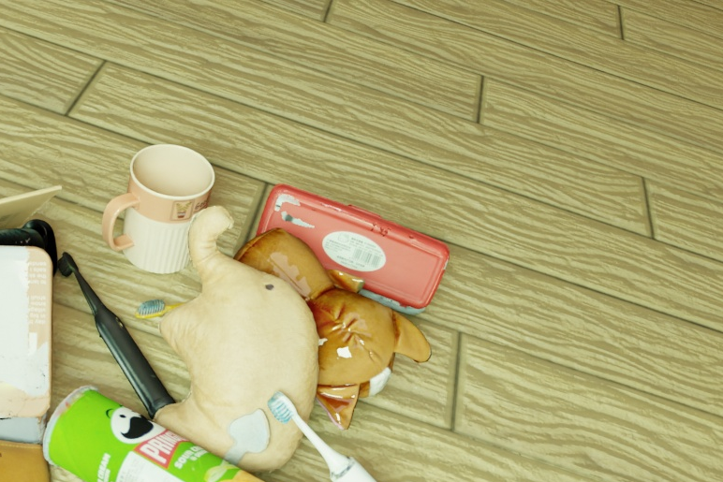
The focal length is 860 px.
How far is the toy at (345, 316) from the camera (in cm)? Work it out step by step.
Opposite edges: (256, 236), (384, 388)
True size: about 18.7 cm
Apparent size = sqrt((384 - 256)^2 + (388 - 236)^2) = 199 px
Depth = focal length * true size / apparent size = 860 * 18.7 / 199 = 80.8 cm
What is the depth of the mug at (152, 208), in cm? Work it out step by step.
Opposite edges: (177, 144), (135, 266)
True size: about 13.0 cm
Apparent size = sqrt((177 - 135)^2 + (266 - 144)^2) = 129 px
Depth = focal length * true size / apparent size = 860 * 13.0 / 129 = 86.7 cm
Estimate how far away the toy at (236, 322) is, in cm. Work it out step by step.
Opposite edges: (226, 209), (226, 459)
True size: about 21.3 cm
Apparent size = 459 - 209 = 250 px
Depth = focal length * true size / apparent size = 860 * 21.3 / 250 = 73.3 cm
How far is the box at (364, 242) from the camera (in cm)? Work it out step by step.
Opposite edges: (261, 212), (439, 284)
True size: about 20.8 cm
Apparent size = sqrt((439 - 261)^2 + (284 - 212)^2) = 192 px
Depth = focal length * true size / apparent size = 860 * 20.8 / 192 = 93.2 cm
